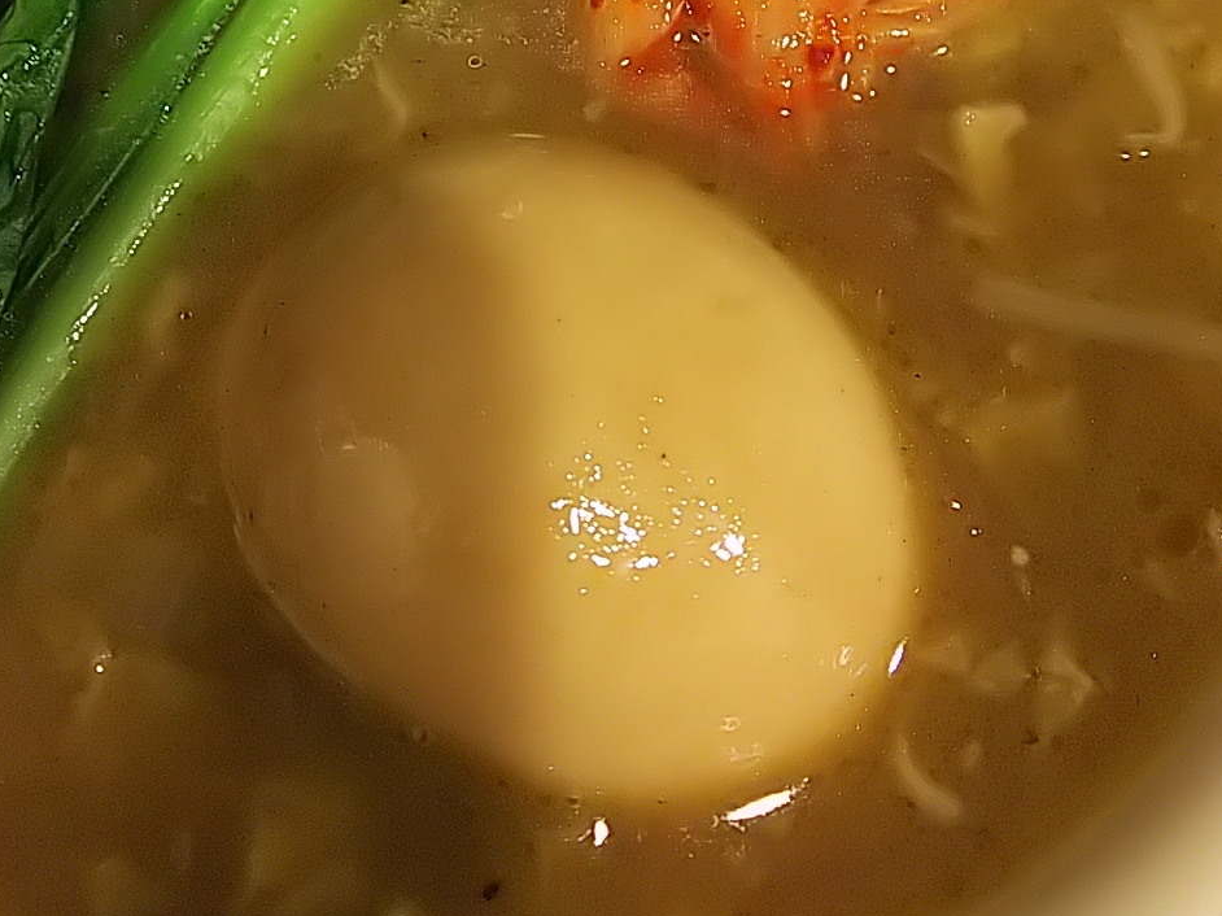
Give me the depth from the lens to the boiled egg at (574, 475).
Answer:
About 7.1 inches from the camera.
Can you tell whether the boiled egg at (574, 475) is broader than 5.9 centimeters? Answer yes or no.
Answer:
no
